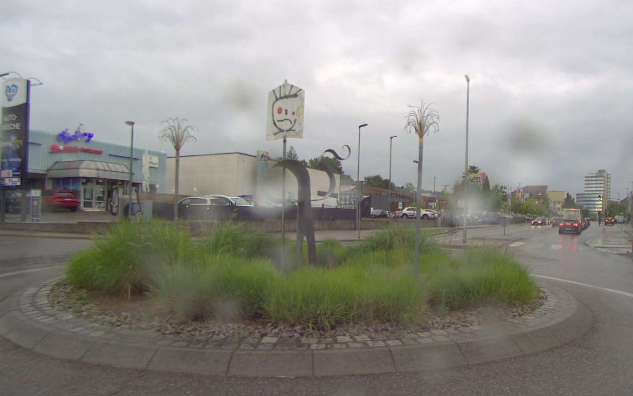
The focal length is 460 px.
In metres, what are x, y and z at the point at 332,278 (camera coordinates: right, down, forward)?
(0.20, 0.94, 5.51)

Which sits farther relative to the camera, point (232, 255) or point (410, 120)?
point (232, 255)

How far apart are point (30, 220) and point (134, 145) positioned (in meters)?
25.1

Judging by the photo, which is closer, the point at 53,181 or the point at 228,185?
the point at 53,181

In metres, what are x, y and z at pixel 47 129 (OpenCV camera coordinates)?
(-21.33, -5.15, 37.51)

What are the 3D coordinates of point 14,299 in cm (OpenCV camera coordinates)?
(-429, 139, 667)

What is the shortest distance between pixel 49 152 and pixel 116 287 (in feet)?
117

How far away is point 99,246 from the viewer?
23.4ft

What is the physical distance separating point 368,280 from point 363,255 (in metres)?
3.57

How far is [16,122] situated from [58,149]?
18254 mm

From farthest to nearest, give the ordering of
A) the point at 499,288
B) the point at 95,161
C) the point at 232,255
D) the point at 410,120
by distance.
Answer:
the point at 95,161 → the point at 232,255 → the point at 410,120 → the point at 499,288

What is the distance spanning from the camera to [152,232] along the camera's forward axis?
738 cm

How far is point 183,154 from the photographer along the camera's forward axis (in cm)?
5413

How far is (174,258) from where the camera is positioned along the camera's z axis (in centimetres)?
641

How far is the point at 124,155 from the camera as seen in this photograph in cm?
4317

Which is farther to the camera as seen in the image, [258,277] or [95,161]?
[95,161]

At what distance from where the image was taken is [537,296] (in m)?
6.68

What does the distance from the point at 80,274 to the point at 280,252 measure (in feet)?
11.8

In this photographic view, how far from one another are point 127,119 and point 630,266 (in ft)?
80.1

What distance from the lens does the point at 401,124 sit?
285 inches

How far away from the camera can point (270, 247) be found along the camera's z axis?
10035 millimetres

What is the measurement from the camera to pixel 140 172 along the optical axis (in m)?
44.7

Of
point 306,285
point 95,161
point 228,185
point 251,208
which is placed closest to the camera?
point 306,285
